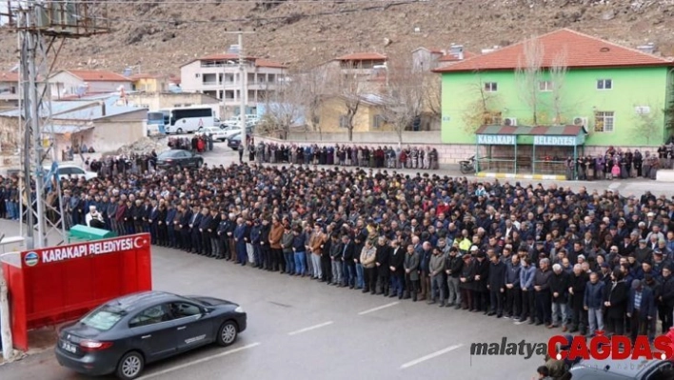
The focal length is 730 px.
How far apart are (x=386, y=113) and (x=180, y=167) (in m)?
19.6

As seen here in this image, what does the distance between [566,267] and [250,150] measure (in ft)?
102

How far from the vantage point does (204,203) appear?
2192 cm

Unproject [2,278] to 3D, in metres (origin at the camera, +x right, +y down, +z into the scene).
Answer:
(-5.96, 1.58, 13.07)

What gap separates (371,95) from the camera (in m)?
56.6

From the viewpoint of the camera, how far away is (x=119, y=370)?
11.7 m

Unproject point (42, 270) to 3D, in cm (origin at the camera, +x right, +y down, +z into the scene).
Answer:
(-555, 152, 1381)

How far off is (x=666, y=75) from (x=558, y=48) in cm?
578

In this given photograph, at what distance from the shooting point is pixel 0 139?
49.2 meters

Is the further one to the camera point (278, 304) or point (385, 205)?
point (385, 205)

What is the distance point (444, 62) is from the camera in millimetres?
63688

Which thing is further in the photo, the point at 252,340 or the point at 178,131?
the point at 178,131

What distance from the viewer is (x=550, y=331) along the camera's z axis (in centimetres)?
1395

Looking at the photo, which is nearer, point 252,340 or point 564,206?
point 252,340

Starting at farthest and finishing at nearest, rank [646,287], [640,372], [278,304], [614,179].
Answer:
[614,179], [278,304], [646,287], [640,372]

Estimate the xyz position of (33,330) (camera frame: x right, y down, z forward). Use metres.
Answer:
(-5.89, 2.74, 14.26)

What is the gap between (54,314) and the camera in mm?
14117

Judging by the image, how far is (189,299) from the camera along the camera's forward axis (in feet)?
43.0

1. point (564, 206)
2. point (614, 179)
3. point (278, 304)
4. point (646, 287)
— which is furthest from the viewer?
point (614, 179)

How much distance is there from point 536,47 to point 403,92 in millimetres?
14960

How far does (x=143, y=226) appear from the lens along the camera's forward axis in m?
23.0

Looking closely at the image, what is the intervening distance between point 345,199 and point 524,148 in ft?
57.1

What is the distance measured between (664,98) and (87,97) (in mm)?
49049
